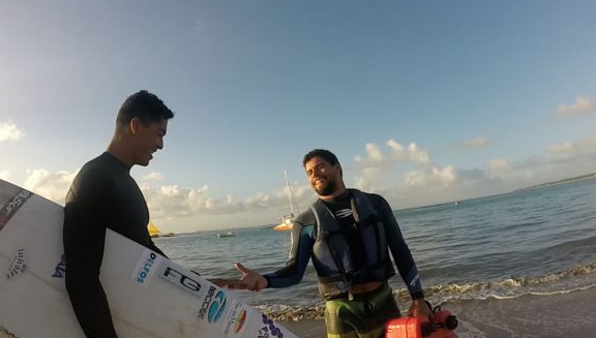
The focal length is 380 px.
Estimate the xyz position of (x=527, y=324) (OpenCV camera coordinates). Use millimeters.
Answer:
(3602, 2434, 5916)

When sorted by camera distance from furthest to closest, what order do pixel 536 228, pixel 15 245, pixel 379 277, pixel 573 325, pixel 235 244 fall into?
1. pixel 235 244
2. pixel 536 228
3. pixel 573 325
4. pixel 379 277
5. pixel 15 245

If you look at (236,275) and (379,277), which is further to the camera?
(236,275)

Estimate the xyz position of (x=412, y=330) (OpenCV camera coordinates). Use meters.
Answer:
(0.80, 1.13, 2.65)

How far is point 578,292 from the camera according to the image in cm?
718

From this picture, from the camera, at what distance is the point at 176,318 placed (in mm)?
2692

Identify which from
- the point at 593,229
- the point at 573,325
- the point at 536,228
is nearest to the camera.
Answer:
the point at 573,325

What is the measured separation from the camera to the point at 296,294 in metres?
10.9

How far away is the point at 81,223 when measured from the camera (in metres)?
2.06

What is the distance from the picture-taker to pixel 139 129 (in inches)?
104

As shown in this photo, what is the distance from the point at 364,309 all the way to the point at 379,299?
0.16 meters

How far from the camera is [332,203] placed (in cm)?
349

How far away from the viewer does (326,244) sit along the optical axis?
334 centimetres

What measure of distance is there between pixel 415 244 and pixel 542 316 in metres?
16.2

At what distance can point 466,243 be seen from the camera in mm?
18609

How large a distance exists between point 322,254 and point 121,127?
75.7 inches

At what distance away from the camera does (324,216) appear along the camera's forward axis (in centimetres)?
340

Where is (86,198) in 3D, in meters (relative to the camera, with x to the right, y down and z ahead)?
(-1.18, 0.17, 2.11)

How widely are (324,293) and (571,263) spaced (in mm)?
10025

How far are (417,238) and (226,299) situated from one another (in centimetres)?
2505

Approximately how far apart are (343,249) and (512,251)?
1293 cm

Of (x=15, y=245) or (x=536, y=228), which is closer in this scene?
(x=15, y=245)
